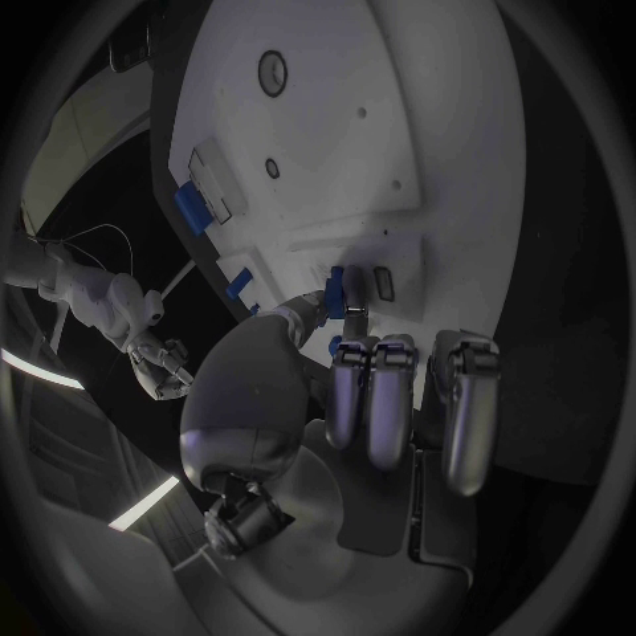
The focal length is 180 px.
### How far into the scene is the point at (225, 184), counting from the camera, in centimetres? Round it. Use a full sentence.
The z-distance from the camera to the point at (225, 184) is 14 cm.

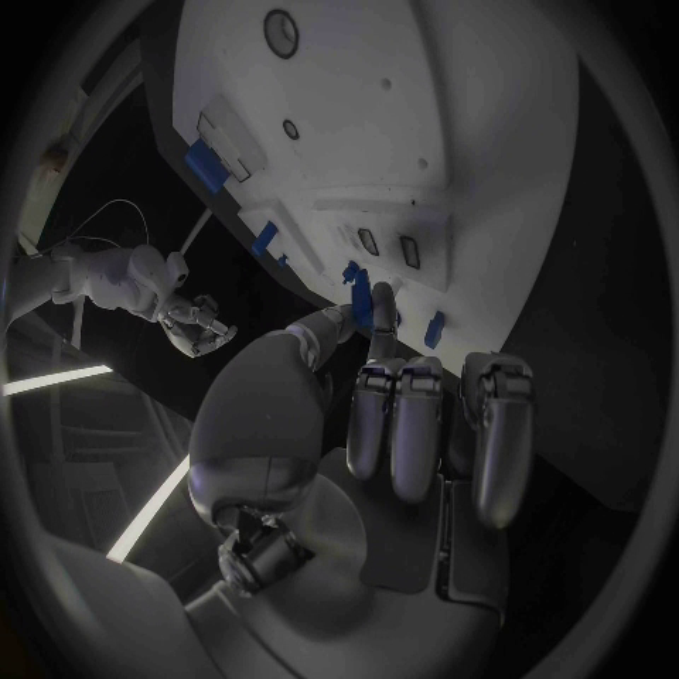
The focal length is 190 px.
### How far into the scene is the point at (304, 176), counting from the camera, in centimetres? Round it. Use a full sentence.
The z-distance from the camera to the point at (304, 176) is 12 cm.

